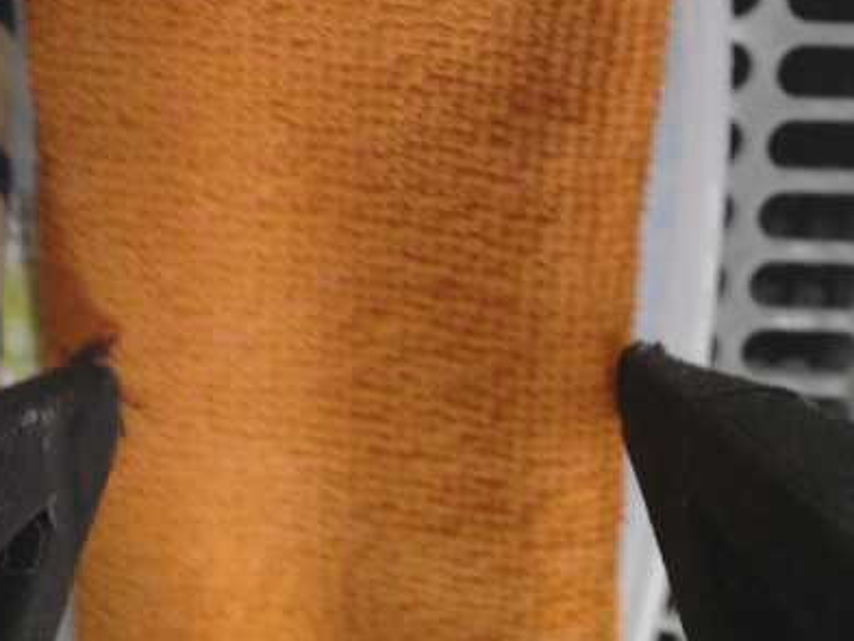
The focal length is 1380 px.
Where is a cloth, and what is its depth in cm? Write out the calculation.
Location: (355, 179)
Opposite edges: (44, 307), (633, 307)
Apparent size = 633 − 44 = 589 px
Real size ≈ 6.5 cm
Distance from the camera = focal length × real size ÷ apparent size = 1380 × 6.5 ÷ 589 = 15.2 cm
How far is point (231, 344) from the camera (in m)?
0.15
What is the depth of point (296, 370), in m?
0.15
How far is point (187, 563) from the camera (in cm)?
15.6
